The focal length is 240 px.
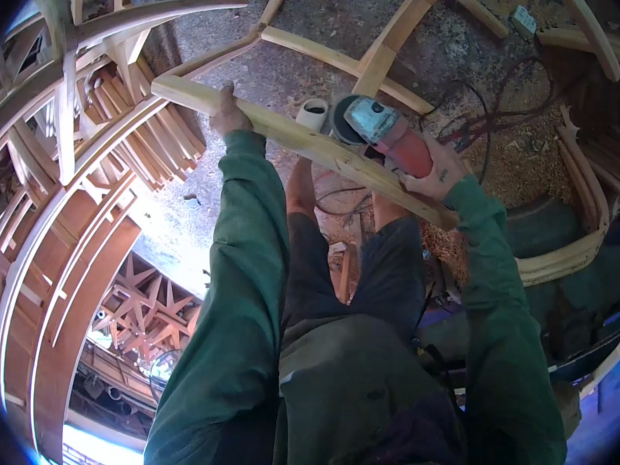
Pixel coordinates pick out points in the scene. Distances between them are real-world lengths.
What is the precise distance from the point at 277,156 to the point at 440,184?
0.837 m

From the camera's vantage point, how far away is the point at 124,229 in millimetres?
1852

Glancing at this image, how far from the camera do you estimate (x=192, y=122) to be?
2.961 ft

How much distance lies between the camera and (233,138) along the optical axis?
0.351 meters

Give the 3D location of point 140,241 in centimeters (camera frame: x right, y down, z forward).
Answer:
(-174.4, 11.0, 200.4)

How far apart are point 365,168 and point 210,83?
2.701ft

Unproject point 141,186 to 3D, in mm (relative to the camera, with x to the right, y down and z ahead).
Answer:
(-1248, -321, 1415)

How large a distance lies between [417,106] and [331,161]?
0.536 metres

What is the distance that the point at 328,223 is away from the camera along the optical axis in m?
1.308

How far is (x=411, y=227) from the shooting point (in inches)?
21.77

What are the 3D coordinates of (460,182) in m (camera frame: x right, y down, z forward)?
(0.224, -0.073, 0.301)

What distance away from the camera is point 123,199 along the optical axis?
158.4 centimetres

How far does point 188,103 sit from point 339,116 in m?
0.281

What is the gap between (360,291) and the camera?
0.559 meters

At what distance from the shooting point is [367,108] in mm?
324

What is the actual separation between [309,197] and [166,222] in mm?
1475

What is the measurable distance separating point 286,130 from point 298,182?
374 mm

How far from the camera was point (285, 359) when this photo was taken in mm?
406
